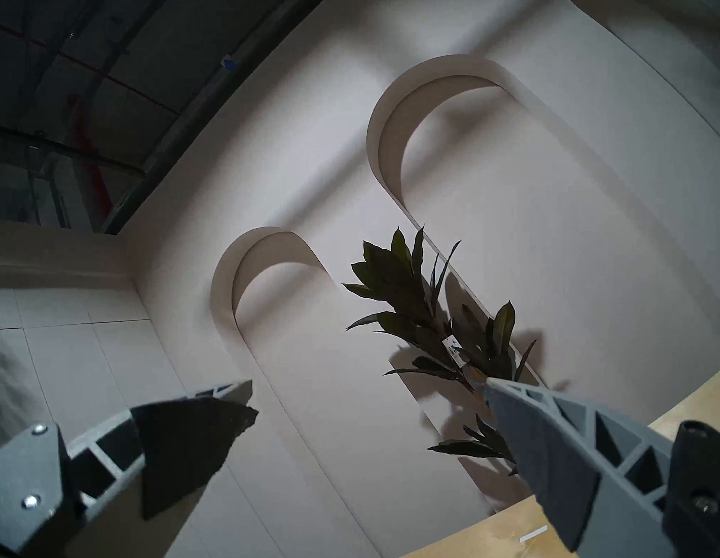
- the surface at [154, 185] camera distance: 2.43m
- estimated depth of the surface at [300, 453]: 1.91m
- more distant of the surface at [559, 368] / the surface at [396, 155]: the surface at [396, 155]
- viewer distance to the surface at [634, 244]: 1.41m
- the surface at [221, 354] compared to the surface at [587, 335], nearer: the surface at [587, 335]
